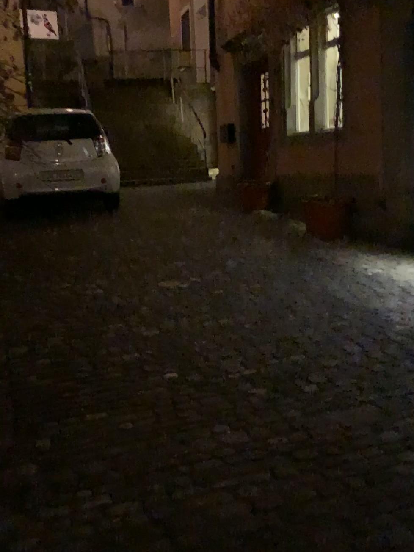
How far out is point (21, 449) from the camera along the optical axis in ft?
9.46

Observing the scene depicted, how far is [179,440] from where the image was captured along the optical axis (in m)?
2.90

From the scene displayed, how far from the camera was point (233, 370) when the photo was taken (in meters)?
3.63

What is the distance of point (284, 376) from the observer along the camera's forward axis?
3.50 m

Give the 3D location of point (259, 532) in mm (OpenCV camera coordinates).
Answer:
(169, 835, 2219)

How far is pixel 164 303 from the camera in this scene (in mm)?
4824

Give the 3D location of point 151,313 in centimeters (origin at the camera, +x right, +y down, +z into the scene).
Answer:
(-38, 26, 464)

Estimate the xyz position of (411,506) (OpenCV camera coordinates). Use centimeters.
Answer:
(69, 78, 232)

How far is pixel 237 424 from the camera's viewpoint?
301 cm

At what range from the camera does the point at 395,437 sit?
2.80 meters

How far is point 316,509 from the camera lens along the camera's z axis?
233 centimetres

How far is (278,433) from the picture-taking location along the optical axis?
9.51 feet
